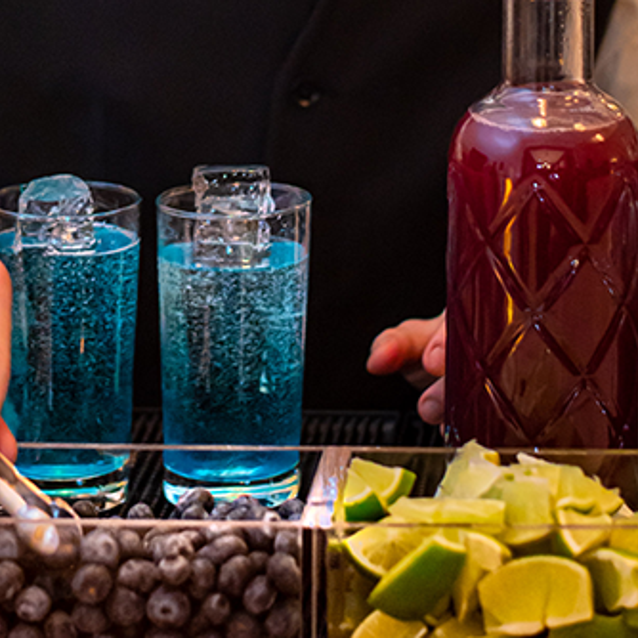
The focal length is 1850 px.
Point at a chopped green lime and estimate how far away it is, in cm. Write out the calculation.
Location: (419, 579)
Opposite edges: (381, 610), (459, 543)
Span in pixels = sqrt((459 - 381)^2 + (610 - 543)^2) = 103 px
Physical span ≈ 3.9 cm
Depth = focal length * physical span / span in pixels = 1850 * 3.9 / 103 = 70.0 cm
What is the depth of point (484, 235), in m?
0.802
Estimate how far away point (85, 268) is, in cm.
86.5
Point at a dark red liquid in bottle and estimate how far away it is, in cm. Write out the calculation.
Location: (543, 276)
Opposite edges: (543, 444), (547, 96)
Span in pixels = sqrt((547 - 543)^2 + (444 - 96)^2) = 348 px
Physical span ≈ 15.0 cm
Depth = focal length * physical span / span in pixels = 1850 * 15.0 / 348 = 79.7 cm
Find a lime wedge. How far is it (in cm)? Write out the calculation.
Location: (451, 512)
Opposite edges: (390, 509), (503, 514)
Span in pixels = sqrt((503 - 390)^2 + (514 - 509)^2) = 113 px
Physical span ≈ 4.3 cm
Depth = focal length * physical span / span in pixels = 1850 * 4.3 / 113 = 70.4 cm
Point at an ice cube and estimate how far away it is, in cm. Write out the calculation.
Location: (232, 214)
Opposite edges: (232, 266), (233, 167)
Span in pixels = sqrt((233 - 232)^2 + (266 - 167)^2) = 99 px
Physical span ≈ 4.6 cm
Depth = focal length * physical span / span in pixels = 1850 * 4.6 / 99 = 86.0 cm
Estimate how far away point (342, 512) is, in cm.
72.9
